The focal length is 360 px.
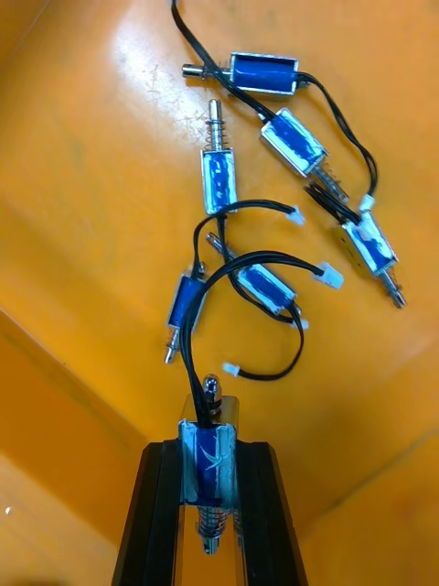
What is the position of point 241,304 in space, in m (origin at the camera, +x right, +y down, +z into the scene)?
(0.017, 0.011, 0.196)

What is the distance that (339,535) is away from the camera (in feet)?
0.667

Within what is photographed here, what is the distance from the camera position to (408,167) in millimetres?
176

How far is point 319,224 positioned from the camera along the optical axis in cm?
18.4

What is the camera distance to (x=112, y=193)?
0.617 feet

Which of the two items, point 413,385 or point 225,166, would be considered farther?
point 413,385

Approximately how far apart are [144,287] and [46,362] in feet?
0.239

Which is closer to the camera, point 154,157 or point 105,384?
point 154,157

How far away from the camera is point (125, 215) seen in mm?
190

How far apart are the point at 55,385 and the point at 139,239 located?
0.094 metres

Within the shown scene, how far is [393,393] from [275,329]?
0.250ft

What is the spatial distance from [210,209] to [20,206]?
10.6cm

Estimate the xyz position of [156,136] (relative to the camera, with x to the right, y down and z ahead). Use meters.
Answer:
(-0.027, -0.074, 0.180)

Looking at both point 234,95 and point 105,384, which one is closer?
point 234,95

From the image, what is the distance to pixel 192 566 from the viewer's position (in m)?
0.176

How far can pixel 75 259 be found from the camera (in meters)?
0.197

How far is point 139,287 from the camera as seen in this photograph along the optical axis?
0.198m
